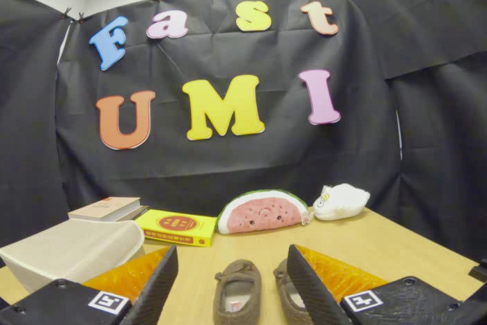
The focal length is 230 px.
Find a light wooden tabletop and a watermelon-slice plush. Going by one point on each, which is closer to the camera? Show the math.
Light wooden tabletop: pixel (400, 248), depth ≈ 40.1 cm
Watermelon-slice plush: pixel (263, 213), depth ≈ 67.9 cm
Comparison: 40.1 < 67.9
Closer to the camera: light wooden tabletop
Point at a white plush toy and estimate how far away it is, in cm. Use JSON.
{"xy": [341, 201], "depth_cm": 66.7}
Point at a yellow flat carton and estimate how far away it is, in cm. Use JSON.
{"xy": [177, 227], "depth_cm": 62.8}
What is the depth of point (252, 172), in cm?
100.3
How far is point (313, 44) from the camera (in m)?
1.036
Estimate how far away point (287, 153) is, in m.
1.008
